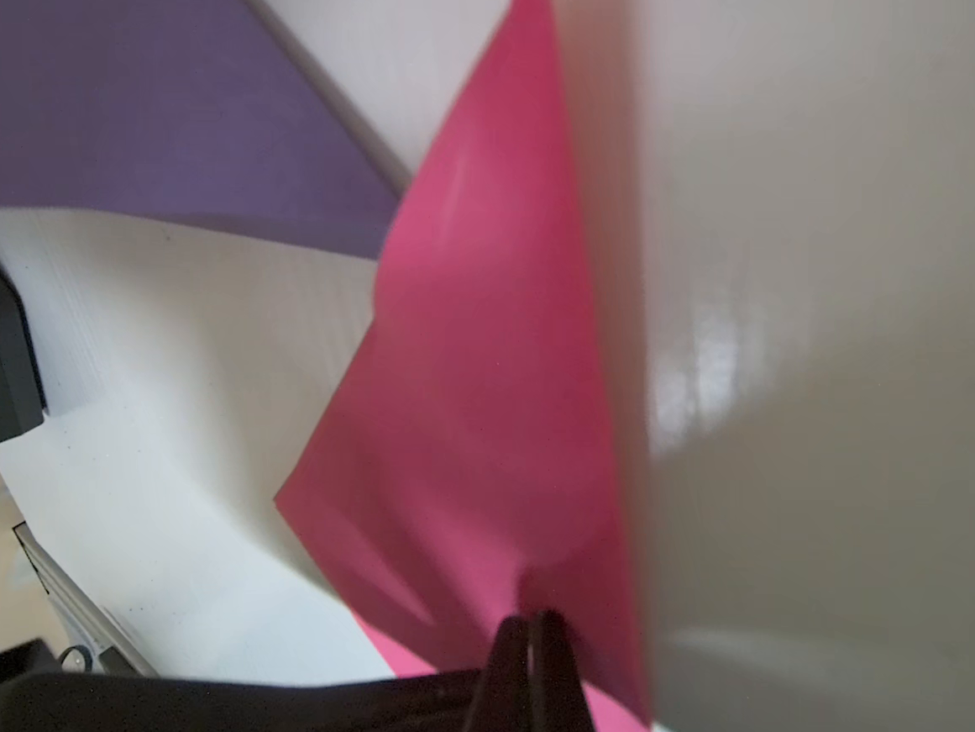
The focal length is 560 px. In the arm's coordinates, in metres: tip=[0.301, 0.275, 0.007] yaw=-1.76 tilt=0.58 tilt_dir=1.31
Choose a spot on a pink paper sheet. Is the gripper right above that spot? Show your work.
Pink paper sheet: at (448, 501)
Where the gripper would land: (529, 646)
Offset right in the picture ≈ -0.016 m
Offset up in the picture ≈ 0.022 m
Picture right, in the arm's axes = (cos(yaw), sin(yaw)) = (cos(-1.76), sin(-1.76)) = (-0.188, -0.982)
Picture up, in the arm's axes = (-sin(yaw), cos(yaw)) = (0.982, -0.188)
Move = offset right × picture right + offset up × picture up = -0.016 × (-0.188, -0.982) + 0.022 × (0.982, -0.188) = (0.025, 0.012) m
Target = tip + move = (0.301, 0.275) + (0.025, 0.012) = (0.326, 0.287) m
Length of the move = √(0.025² + 0.012²) = 0.028 m
Lined up (within 0.02 m)? 0.028 ≥ 0.02, so no
